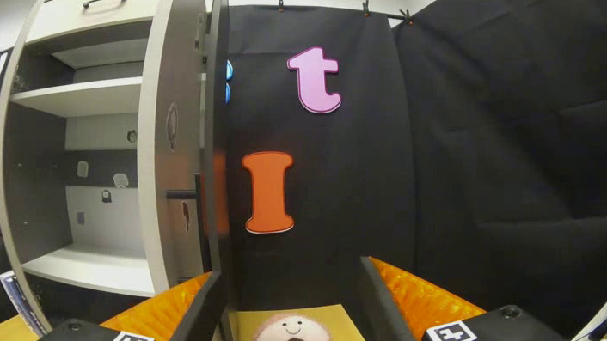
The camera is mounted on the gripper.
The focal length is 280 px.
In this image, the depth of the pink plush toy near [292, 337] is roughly 0.669 m.
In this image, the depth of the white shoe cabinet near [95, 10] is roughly 0.378 m.
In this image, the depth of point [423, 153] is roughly 1.009 m.
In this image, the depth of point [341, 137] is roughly 1.017 m.
